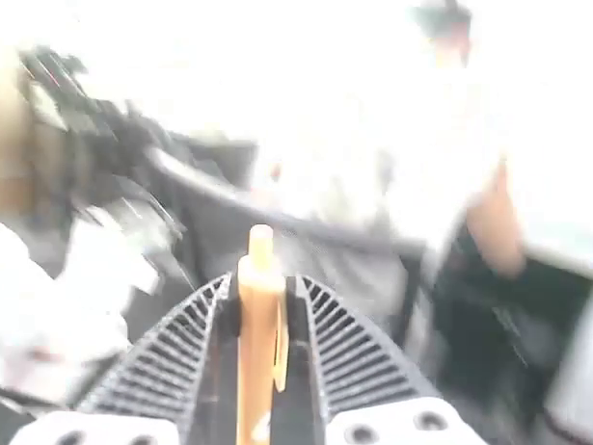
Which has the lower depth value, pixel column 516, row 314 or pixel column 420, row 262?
Pixel column 420, row 262.
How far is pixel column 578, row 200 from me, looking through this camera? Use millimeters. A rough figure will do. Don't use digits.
One thousand two hundred twelve millimetres.
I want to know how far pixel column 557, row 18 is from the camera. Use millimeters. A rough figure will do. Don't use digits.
Nine hundred sixty-three millimetres.
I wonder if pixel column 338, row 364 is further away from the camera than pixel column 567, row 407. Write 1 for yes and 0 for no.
0
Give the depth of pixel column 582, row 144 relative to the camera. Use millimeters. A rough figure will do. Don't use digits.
One thousand one hundred fifty millimetres.
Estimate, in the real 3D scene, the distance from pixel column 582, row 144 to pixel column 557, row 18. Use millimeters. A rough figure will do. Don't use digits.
Three hundred fifty-three millimetres.
